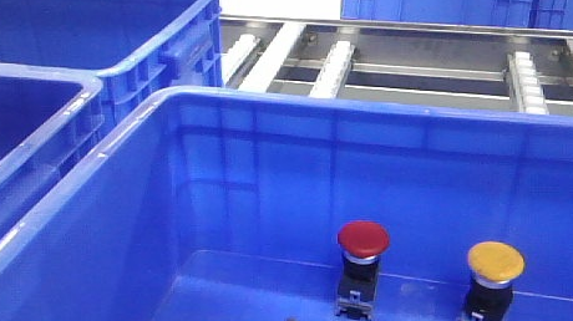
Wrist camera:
[request] If this photo were mirrored horizontally, which would appear on the left, the yellow button at (x=497, y=261) or the red button at (x=364, y=239)?
1: the yellow button
2: the red button
[reply] 1: the yellow button
[request] From the camera's view, which way should the red button at (x=364, y=239) not be slid if it is meant to get closer to the yellow button at (x=497, y=261) sideways: left or right?
1: right
2: left
[reply] 2: left
